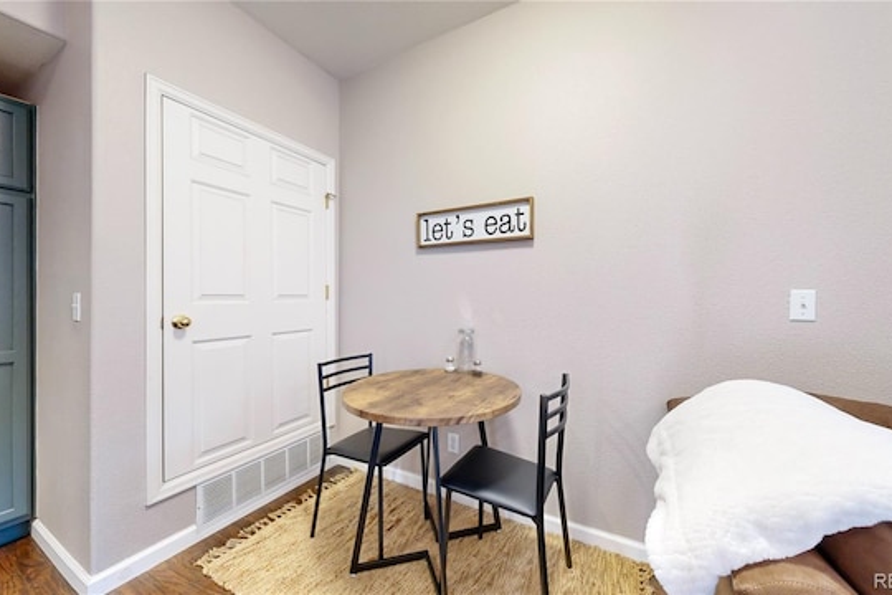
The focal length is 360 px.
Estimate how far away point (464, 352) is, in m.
1.943
